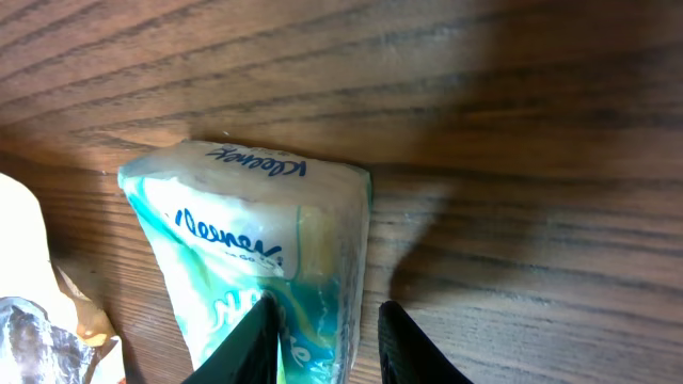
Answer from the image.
(1) Could you estimate how far point [631, 161] is from the camera?
Solution: Somewhere near 6.0 cm.
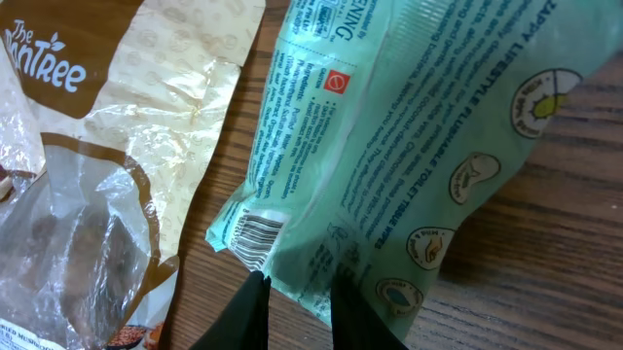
(2) Could you estimate how far point [160, 174] is from the camera?
Solution: Somewhere near 12.3 cm.
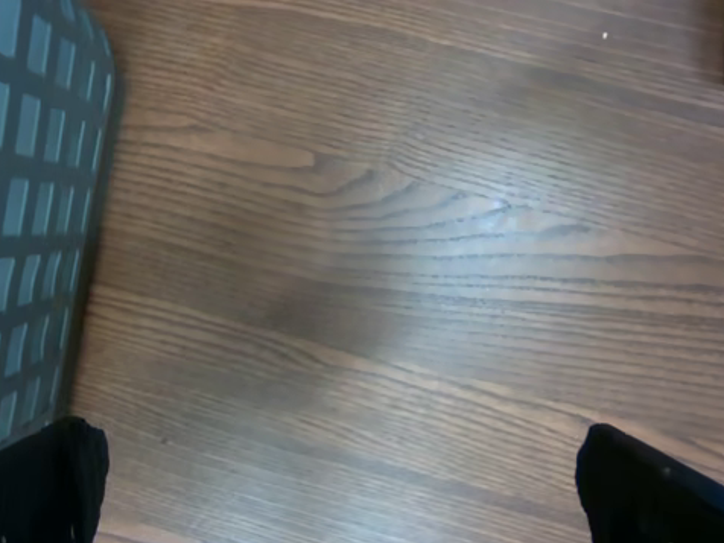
(3) Could you estimate how far point [79, 96] is from the camera?
Solution: Somewhere near 26.1 cm.
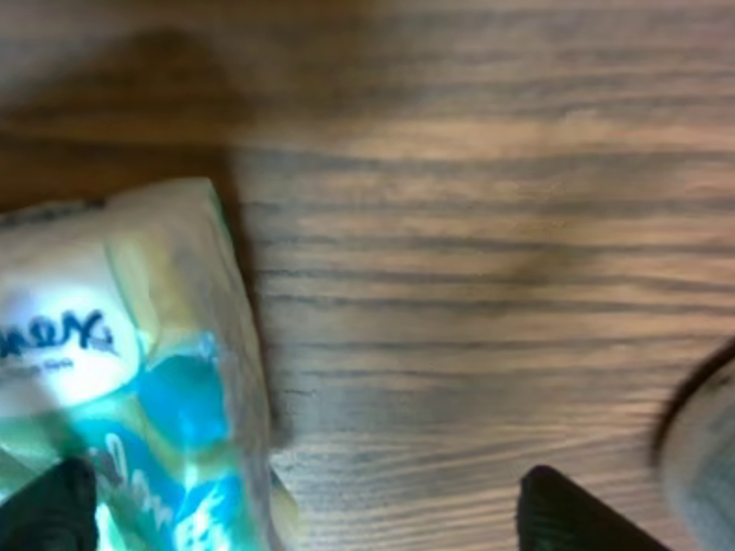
(4) Could you estimate how far point [687, 13] is from the camera?
Solution: Somewhere near 9.0 cm.
